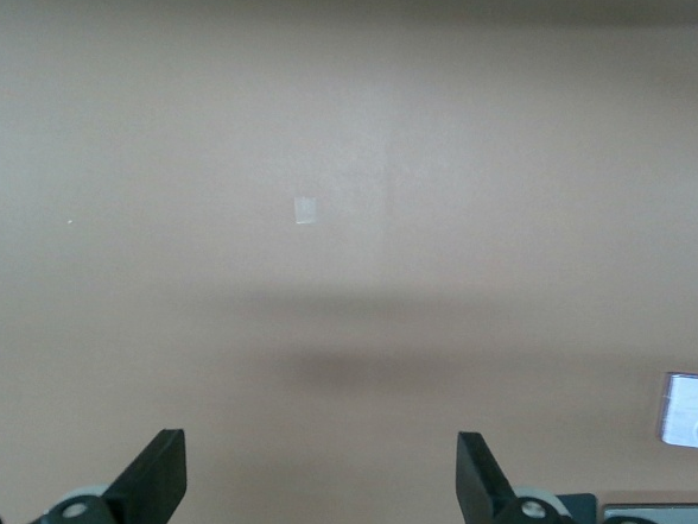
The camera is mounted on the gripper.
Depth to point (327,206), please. Somewhere near 53.5 cm.
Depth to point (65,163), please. Somewhere near 53.7 cm.
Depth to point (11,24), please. Somewhere near 52.3 cm.
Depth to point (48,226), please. Somewhere near 54.4 cm.
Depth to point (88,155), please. Somewhere near 53.5 cm.
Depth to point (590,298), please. Somewhere near 53.7 cm.
